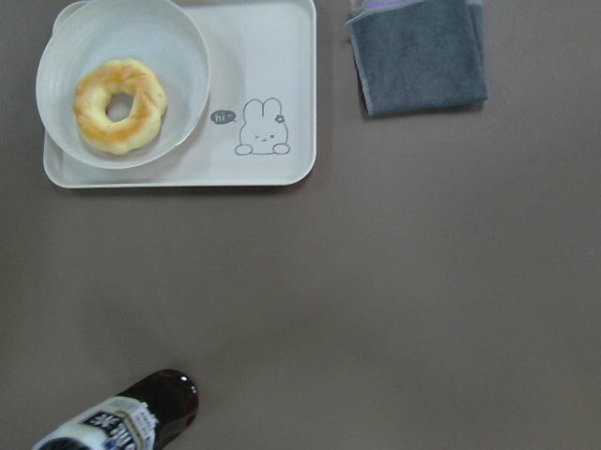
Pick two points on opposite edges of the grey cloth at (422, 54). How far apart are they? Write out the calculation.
Real size ≈ 13.0 cm
Endpoints: (356, 62), (483, 47)
Size in the image = sqrt((483 - 356)^2 + (62 - 47)^2) = 128 px
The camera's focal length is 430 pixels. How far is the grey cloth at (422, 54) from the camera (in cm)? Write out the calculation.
Depth = focal length * real size / size in the image = 430 * 13.0 / 128 = 43.7 cm
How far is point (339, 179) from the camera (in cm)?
45.6
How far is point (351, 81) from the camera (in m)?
0.466
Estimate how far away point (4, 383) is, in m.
0.476
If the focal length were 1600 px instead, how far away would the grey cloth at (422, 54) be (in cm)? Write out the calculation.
Depth = focal length * real size / size in the image = 1600 * 13.0 / 128 = 162.5 cm
